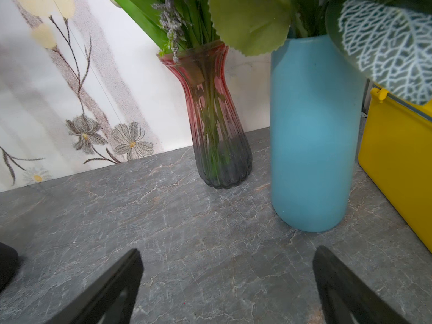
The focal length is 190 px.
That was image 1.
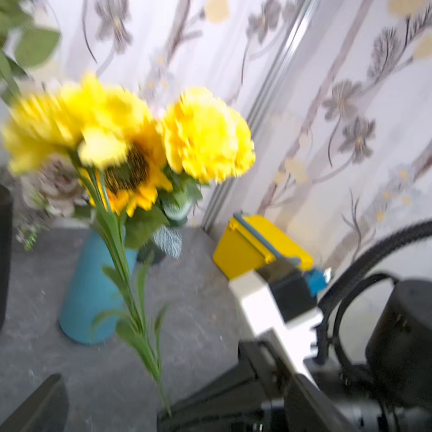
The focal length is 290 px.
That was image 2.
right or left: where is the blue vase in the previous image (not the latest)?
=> right
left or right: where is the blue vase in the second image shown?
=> left
